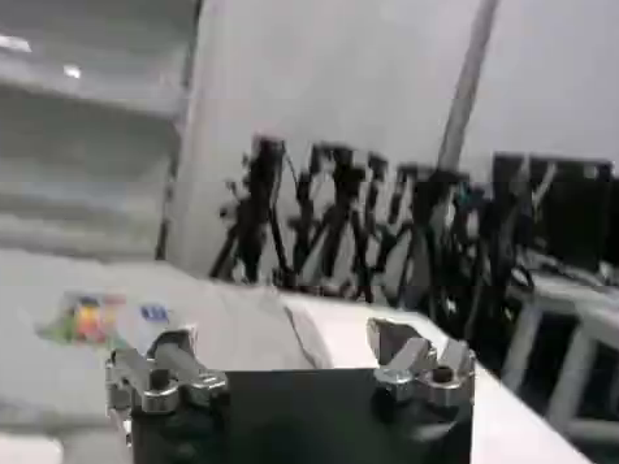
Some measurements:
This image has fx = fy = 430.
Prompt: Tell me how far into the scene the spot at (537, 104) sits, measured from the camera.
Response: 1.97 metres

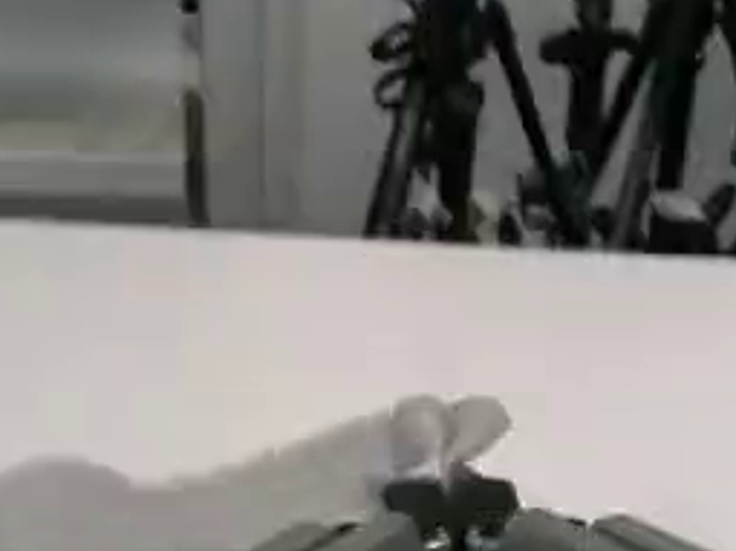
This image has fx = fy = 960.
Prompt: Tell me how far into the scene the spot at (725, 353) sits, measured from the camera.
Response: 0.43 metres

